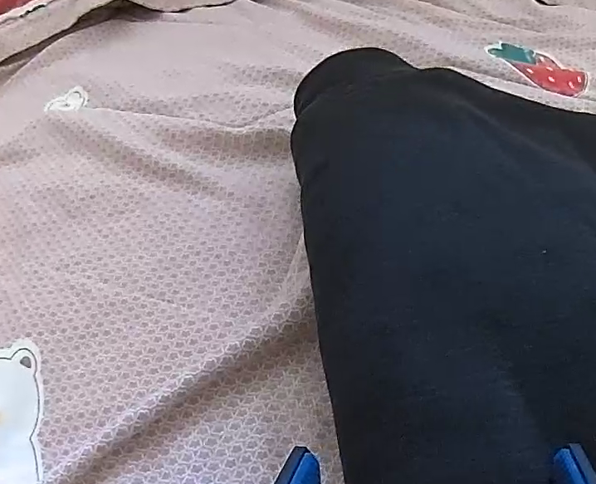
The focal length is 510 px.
(1) Straight-line distance, point x=574, y=44 to point x=595, y=22 (millimeters)? No need to be exact.
Solution: 57
(2) i need the depth for point x=595, y=22
(Unit: millimeters) No need to be exact.
Solution: 351
(3) Does point x=90, y=188 or point x=574, y=44 sit farther from the camera?
Solution: point x=574, y=44
